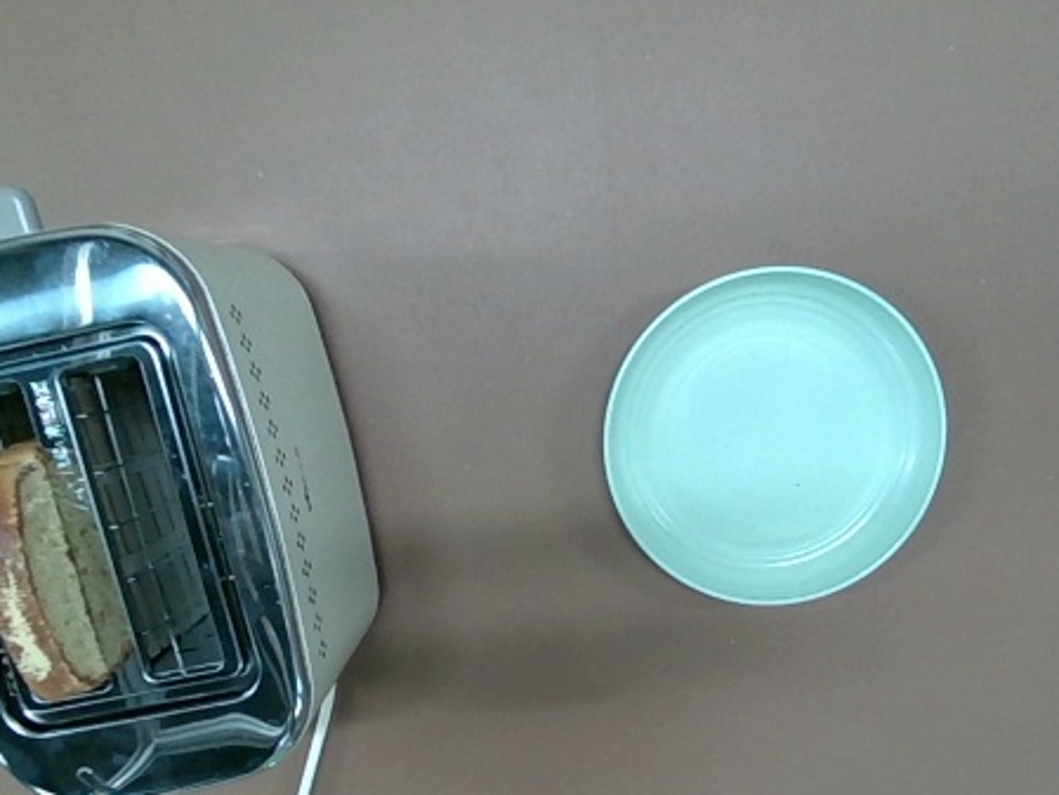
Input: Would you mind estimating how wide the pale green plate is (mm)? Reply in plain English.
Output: Roughly 198 millimeters.
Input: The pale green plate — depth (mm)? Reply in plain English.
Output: Looks like 544 millimeters.
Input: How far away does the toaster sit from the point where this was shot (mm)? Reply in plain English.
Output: It's 371 millimeters away.
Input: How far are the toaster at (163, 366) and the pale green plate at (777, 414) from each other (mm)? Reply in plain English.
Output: Best guess: 342 millimeters.
